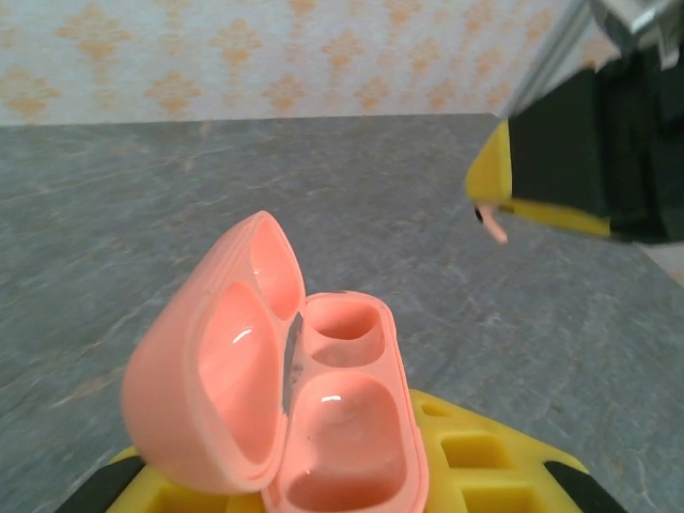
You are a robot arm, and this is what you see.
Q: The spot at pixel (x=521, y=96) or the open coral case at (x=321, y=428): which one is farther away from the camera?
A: Measured from the camera, the farther of the spot at pixel (x=521, y=96) and the open coral case at (x=321, y=428) is the spot at pixel (x=521, y=96).
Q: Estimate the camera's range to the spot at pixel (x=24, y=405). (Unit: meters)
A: The spot at pixel (x=24, y=405) lies at roughly 0.273 m from the camera.
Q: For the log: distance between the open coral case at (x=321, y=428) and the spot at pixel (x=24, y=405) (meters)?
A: From the open coral case at (x=321, y=428) to the spot at pixel (x=24, y=405) it is 0.298 m.
